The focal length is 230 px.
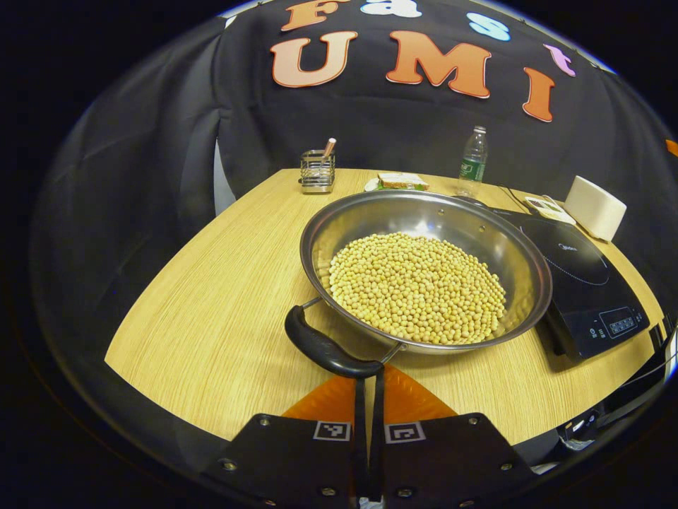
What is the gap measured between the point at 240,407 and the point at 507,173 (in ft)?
3.241

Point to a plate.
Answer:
(371, 186)

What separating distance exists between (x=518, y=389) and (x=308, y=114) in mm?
942

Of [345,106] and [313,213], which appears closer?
[313,213]

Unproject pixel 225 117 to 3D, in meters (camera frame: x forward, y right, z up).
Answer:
(0.622, -0.459, 0.587)

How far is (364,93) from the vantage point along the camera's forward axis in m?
0.563

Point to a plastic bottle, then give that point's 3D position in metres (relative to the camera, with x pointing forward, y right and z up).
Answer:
(473,161), at (0.437, 0.325, 0.267)

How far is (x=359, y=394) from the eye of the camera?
0.100m

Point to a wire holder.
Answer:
[317,172]

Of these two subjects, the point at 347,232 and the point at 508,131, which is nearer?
the point at 347,232

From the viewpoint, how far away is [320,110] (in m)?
0.637

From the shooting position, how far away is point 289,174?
0.656m

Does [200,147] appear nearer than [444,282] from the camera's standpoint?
No

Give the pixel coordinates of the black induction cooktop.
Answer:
[586,290]

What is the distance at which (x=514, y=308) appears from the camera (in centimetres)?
17.8

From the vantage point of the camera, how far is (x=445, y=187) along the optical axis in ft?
1.896

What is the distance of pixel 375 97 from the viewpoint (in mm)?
567

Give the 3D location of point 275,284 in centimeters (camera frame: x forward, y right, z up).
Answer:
(27.0, -8.0, -4.2)

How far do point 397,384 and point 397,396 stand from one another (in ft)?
0.041

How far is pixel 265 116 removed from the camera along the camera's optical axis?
0.680 meters

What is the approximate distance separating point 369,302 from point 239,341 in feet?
0.477

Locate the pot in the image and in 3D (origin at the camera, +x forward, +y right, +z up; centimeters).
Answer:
(424, 272), at (25.7, 10.3, -2.5)

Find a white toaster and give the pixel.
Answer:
(595,207)
